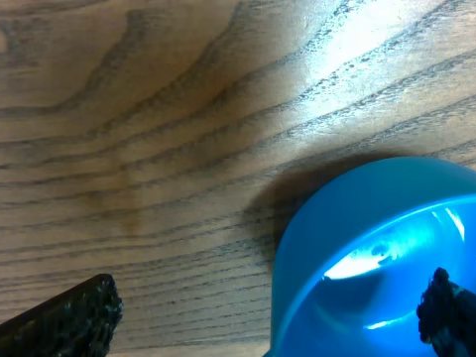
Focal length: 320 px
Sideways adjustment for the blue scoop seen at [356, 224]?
Right: 2 centimeters

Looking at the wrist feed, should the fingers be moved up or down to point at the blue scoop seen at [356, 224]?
Up

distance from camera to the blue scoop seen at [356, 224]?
7 centimeters

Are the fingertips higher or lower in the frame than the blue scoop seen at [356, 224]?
Lower

